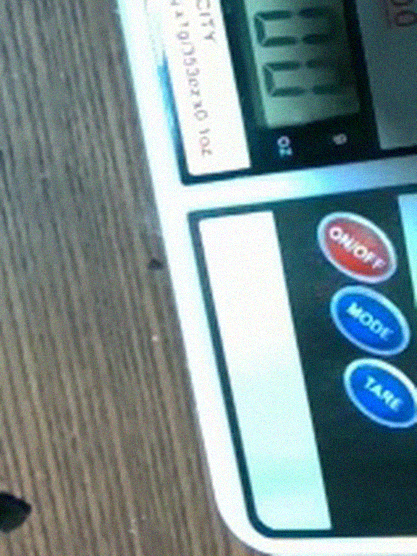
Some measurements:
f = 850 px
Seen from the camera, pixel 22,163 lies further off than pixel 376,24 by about 4.1 cm.
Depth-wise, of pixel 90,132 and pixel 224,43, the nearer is pixel 224,43.
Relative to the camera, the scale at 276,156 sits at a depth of 15.9 cm.
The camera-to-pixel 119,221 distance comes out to 18.6 cm.
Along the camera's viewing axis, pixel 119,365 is 19.7 cm out.
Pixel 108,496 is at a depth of 20.8 cm.
